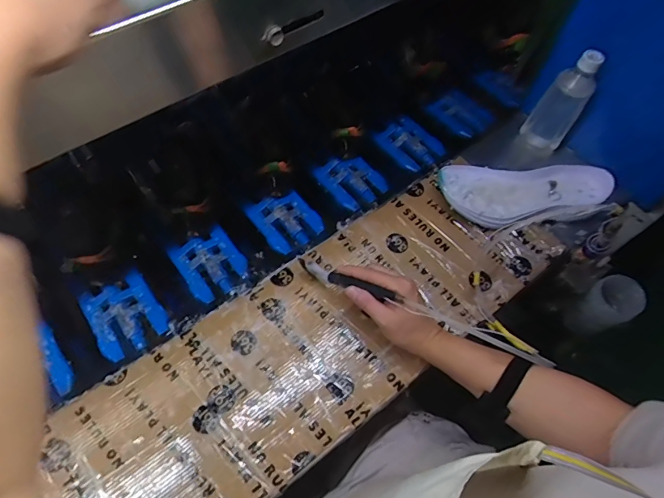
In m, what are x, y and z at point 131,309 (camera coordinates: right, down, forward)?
(-0.295, 0.089, 0.638)

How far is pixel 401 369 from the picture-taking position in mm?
582

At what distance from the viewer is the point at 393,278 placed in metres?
0.554

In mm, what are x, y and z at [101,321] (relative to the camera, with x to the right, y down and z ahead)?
(-336, 106, 634)

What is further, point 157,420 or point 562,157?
point 562,157

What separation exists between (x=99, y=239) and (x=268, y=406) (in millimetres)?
332

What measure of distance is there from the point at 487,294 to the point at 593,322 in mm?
263

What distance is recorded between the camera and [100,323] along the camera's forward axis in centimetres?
63.3

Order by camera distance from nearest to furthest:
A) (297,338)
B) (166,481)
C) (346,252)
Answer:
1. (166,481)
2. (297,338)
3. (346,252)

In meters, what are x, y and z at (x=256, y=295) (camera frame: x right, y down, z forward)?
(-0.108, 0.066, 0.620)

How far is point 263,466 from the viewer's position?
0.517 m

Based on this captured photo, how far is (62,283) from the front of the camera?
2.078ft

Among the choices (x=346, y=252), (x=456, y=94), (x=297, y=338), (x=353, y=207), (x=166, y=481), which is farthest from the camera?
(x=456, y=94)

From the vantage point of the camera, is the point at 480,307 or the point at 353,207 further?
the point at 353,207

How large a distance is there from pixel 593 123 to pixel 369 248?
1.353 ft

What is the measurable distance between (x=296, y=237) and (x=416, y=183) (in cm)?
22.2

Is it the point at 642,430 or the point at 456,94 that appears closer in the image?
the point at 642,430

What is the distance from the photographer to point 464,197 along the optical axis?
0.679 metres

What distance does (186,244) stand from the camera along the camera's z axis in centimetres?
70.2

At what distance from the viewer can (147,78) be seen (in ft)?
2.705

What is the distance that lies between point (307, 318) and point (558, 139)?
0.545m

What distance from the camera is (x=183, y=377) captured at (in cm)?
55.8

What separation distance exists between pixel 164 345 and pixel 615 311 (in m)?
0.695
